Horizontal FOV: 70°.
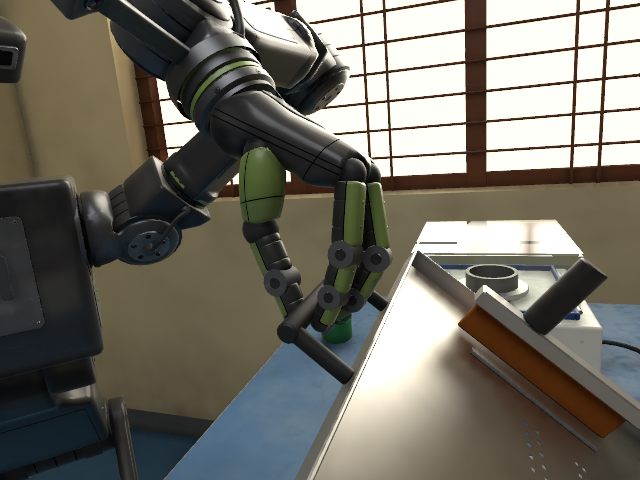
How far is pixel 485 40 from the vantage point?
4.348 ft

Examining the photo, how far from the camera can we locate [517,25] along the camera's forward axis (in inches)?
52.57

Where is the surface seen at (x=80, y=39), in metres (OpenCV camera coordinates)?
(-0.860, -0.720, 1.638)

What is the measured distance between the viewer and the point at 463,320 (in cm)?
39.4

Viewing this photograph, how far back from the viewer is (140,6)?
0.290 m

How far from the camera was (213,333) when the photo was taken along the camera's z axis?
5.785 feet

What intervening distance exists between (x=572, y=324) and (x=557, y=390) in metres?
0.303

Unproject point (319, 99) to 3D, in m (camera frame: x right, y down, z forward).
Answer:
(-0.001, -0.176, 0.571)

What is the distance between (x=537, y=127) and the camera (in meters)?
1.382

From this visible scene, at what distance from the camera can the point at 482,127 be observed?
4.537 ft

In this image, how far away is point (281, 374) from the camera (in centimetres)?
79.2

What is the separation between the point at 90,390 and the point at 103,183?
46.39 inches

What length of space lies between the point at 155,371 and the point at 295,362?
1.295 metres

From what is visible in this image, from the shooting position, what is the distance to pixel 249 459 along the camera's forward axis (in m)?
0.587

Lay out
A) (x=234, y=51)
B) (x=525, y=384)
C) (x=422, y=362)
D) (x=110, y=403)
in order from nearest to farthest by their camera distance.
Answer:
(x=234, y=51)
(x=422, y=362)
(x=525, y=384)
(x=110, y=403)

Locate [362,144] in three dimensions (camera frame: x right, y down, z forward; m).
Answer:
(0.145, -0.327, 1.560)

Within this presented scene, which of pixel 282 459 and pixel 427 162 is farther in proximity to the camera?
pixel 427 162

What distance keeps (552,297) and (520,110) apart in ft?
3.913

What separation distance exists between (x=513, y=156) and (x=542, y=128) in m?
0.112

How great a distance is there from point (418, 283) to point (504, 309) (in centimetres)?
8.2

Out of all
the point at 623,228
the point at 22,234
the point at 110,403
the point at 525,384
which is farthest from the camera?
the point at 623,228

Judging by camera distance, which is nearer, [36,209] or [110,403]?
[36,209]

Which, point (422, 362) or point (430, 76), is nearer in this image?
point (422, 362)
